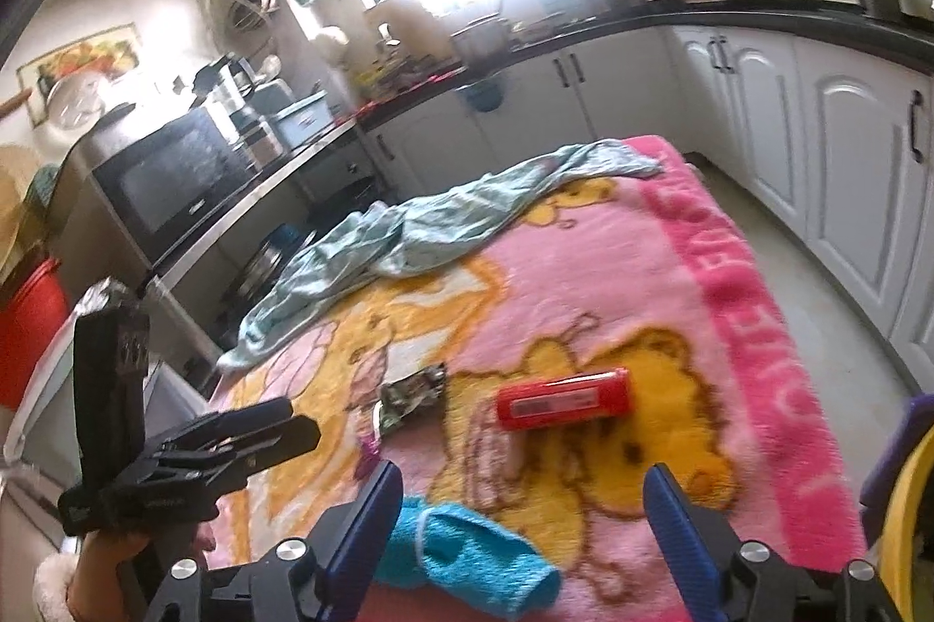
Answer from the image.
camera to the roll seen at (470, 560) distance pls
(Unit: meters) approx. 0.187 meters
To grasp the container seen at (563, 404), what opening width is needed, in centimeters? approx. 2.9 centimeters
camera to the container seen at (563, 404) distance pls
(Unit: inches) approx. 10.0 inches
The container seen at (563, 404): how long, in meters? approx. 0.090 meters
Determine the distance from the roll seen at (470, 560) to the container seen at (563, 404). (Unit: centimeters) approx. 11.2 centimeters
